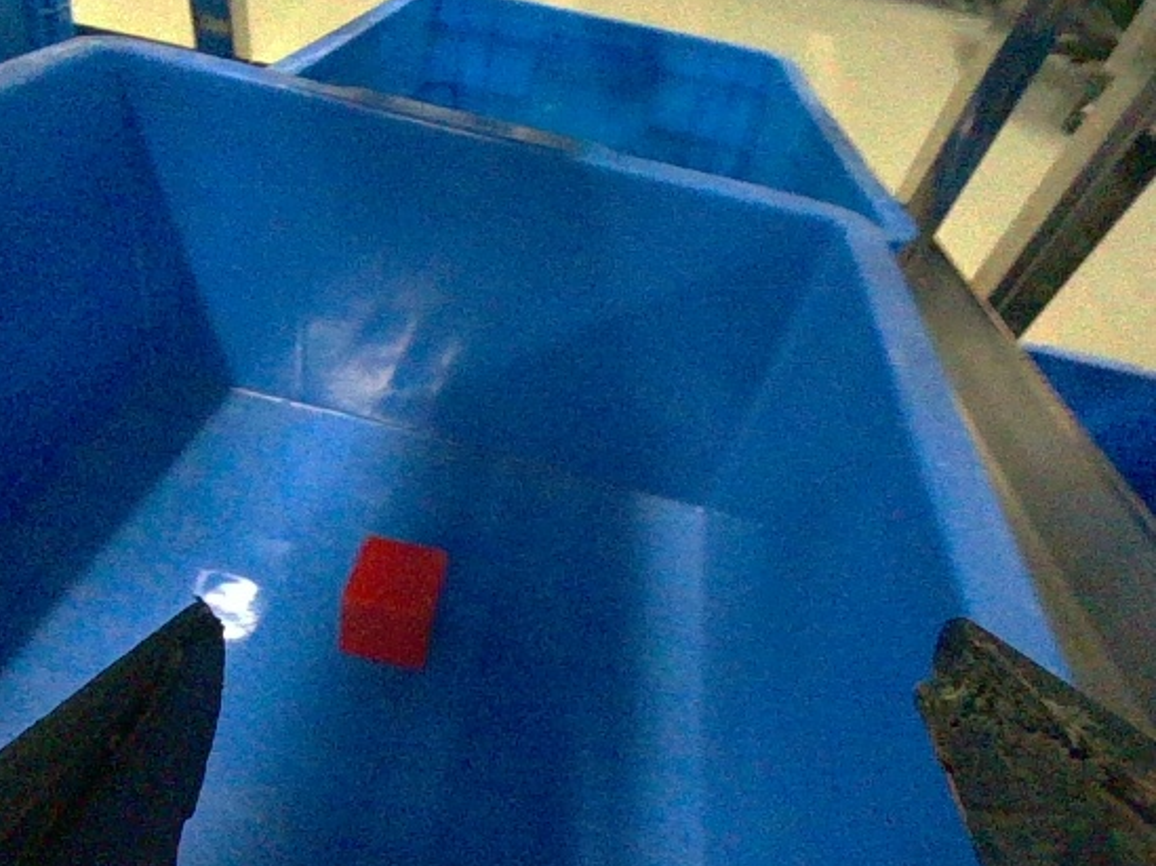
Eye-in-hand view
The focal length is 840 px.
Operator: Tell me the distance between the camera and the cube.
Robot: About 12.9 inches from the camera.
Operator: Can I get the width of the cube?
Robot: It's about 1.4 inches across.
